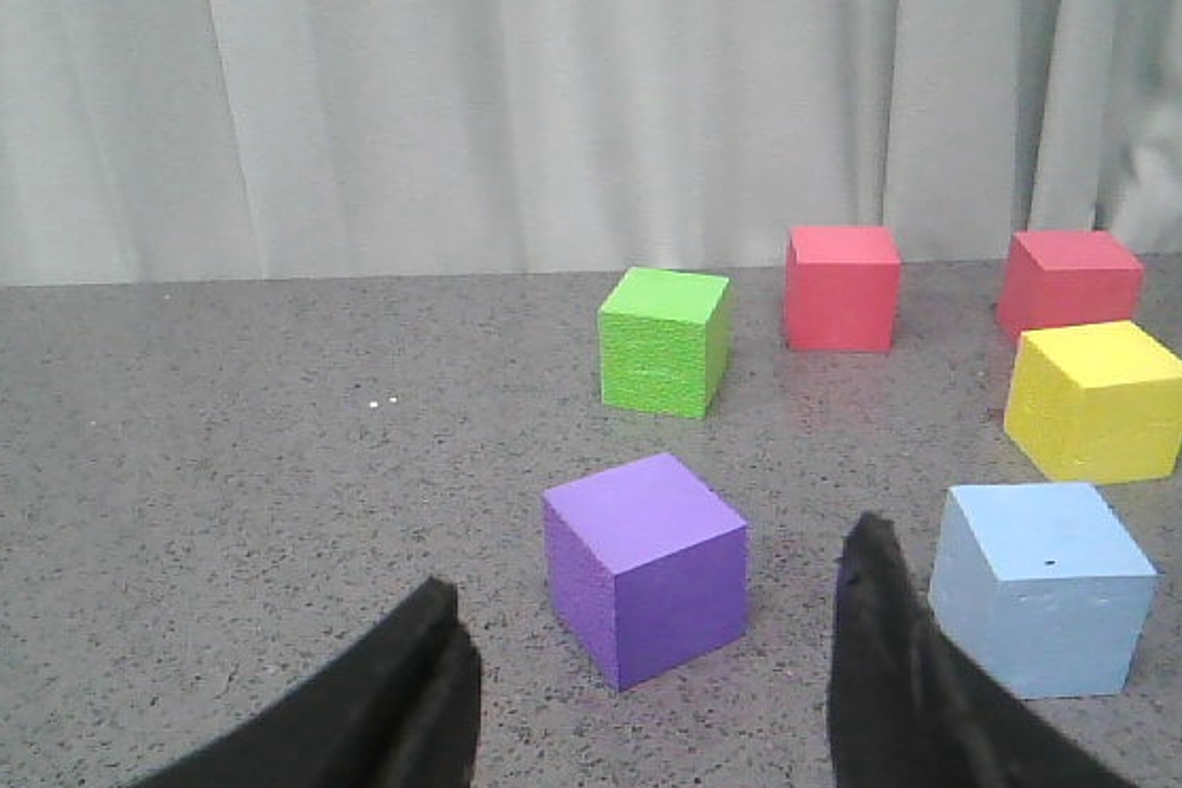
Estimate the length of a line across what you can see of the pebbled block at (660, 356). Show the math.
Physical span ≈ 8.0 cm
Edges: (655, 411), (670, 272)
Span in pixels = sqrt((670 - 655)^2 + (411 - 272)^2) = 140 px
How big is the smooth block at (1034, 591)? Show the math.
Physical span ≈ 8.8 cm
Edges: (930, 591), (1153, 591)
Span in pixels = 1153 - 930 = 223 px
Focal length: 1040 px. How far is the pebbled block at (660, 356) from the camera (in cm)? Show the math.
Depth = focal length * physical span / span in pixels = 1040 * 8.0 / 140 = 59.4 cm
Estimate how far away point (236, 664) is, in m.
0.42
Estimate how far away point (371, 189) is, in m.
0.71
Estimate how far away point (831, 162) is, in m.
0.73
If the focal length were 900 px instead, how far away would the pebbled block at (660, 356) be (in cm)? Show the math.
Depth = focal length * physical span / span in pixels = 900 * 8.0 / 140 = 51.4 cm
